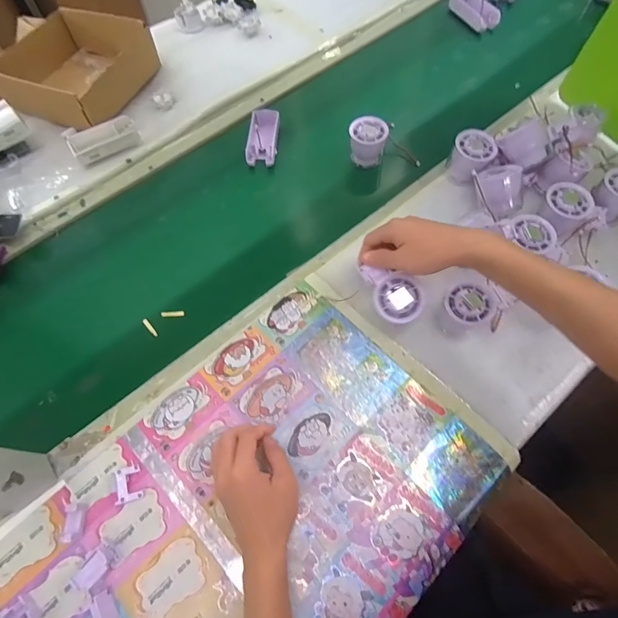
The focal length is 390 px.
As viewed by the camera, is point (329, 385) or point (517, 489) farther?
point (517, 489)

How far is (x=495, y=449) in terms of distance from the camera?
44.2 centimetres

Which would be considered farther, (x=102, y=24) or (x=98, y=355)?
(x=102, y=24)

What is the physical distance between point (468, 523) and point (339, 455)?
0.156 metres

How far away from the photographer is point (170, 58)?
0.737 m

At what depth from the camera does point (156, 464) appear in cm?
42.6

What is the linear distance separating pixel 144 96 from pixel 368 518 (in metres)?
0.749

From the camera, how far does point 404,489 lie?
421mm

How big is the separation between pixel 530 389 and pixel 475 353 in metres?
0.073

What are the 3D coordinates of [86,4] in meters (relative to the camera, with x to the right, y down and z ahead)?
(-0.923, -1.257, 1.635)

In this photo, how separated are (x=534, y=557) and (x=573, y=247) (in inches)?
22.25

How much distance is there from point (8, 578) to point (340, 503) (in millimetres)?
344

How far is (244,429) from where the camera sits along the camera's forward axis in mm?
411

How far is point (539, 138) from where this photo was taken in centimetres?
53.8

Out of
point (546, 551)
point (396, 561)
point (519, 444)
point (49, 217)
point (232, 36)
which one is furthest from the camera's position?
point (232, 36)

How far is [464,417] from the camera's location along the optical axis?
1.490ft

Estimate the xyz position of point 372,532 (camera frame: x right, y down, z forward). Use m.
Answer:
(0.066, 0.235, 0.402)

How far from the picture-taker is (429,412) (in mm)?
456

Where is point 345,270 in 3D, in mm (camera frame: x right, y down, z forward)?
(48, -51, 524)

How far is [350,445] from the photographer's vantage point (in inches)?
17.29

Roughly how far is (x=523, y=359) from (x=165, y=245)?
517mm

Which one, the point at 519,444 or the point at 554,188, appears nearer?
the point at 519,444

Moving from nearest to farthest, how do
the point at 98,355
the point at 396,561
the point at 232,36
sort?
1. the point at 396,561
2. the point at 98,355
3. the point at 232,36
